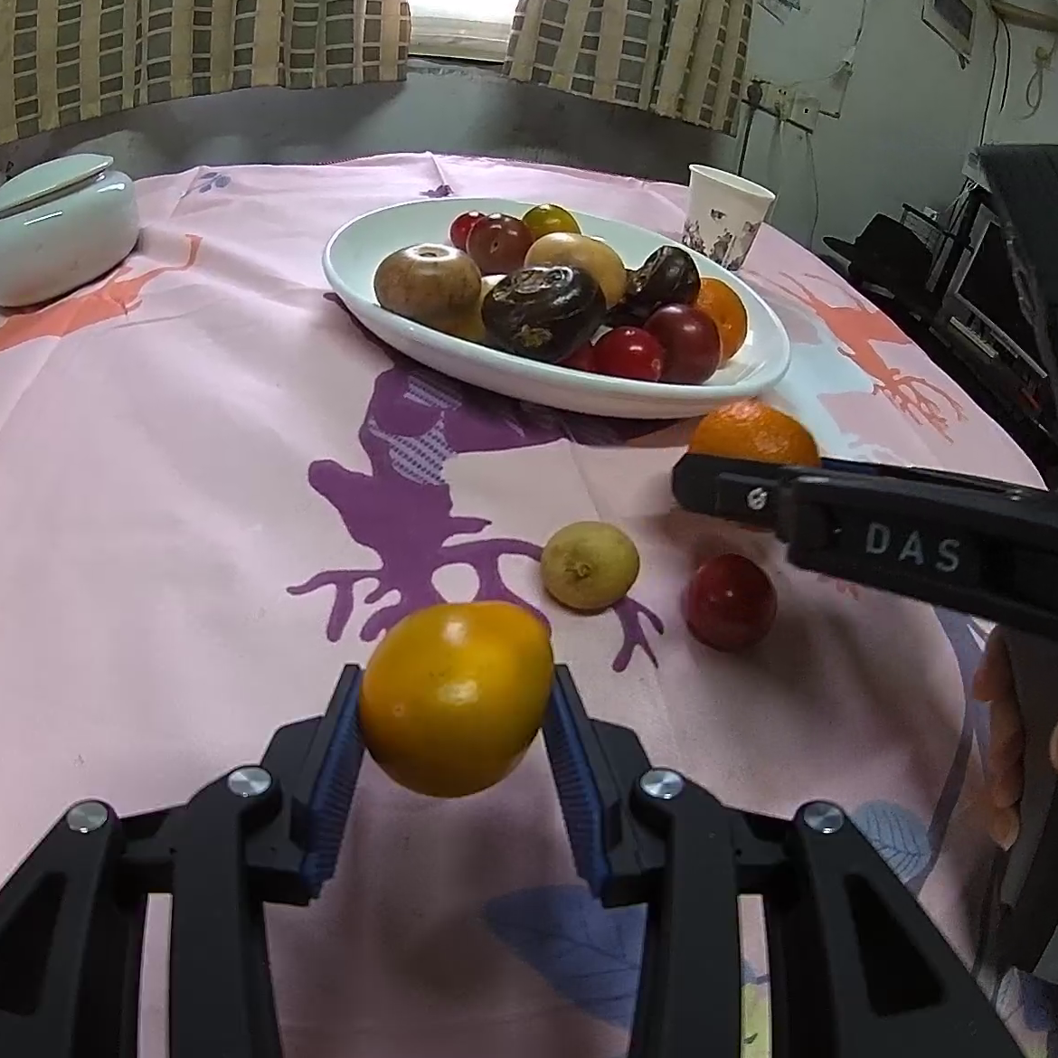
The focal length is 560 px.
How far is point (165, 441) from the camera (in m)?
0.195
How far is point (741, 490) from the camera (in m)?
0.139
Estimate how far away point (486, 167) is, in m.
0.490
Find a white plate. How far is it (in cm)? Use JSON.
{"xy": [360, 245], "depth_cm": 28.3}
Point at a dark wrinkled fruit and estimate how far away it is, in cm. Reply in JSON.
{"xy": [541, 315], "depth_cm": 18.1}
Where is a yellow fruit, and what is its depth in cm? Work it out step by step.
Pixel: (460, 678)
Opposite edges: (360, 699), (548, 699)
Apparent size = 548 − 360 = 188 px
Actual size ≈ 3.5 cm
Distance from the camera = focal length × actual size / apparent size = 560 × 3.5 / 188 = 10.4 cm
